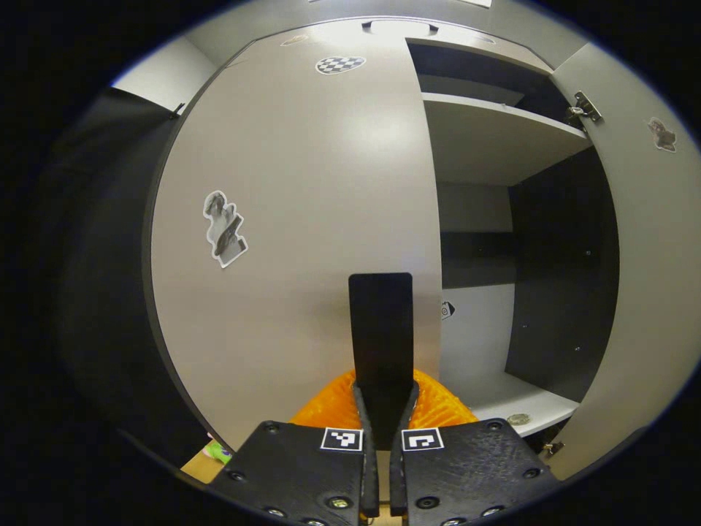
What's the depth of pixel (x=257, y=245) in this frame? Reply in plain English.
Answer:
16 cm from the camera.
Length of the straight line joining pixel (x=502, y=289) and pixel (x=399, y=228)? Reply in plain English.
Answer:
The distance is about 38 cm.
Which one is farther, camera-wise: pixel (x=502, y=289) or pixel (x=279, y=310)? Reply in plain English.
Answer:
Pixel (x=502, y=289) lies farther out.
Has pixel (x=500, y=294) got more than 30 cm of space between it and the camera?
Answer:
Yes.
